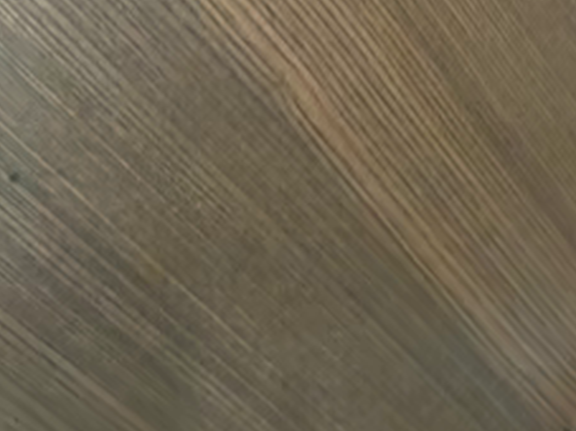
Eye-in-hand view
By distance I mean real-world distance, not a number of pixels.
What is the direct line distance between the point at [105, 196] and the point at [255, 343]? 6.2 centimeters
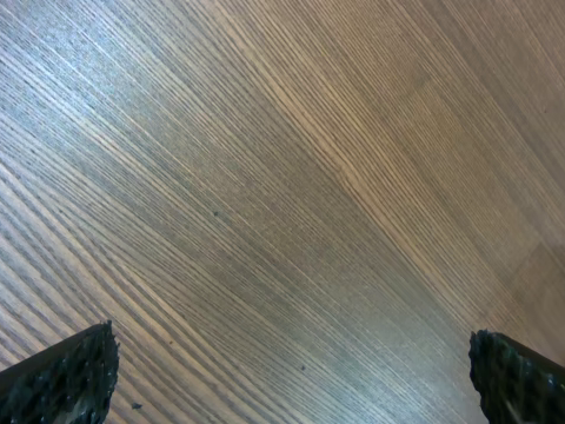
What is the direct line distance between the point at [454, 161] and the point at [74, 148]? 23.5 centimeters
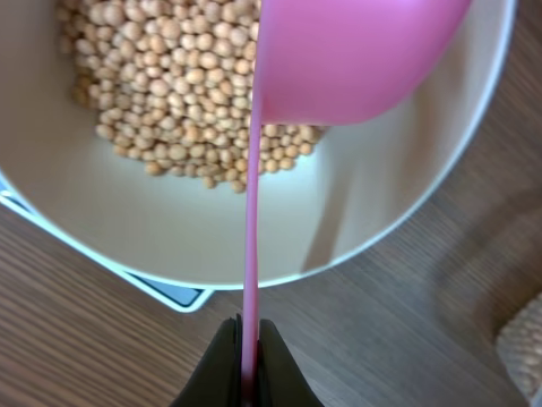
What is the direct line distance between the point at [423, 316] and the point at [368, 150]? 16.3 centimeters
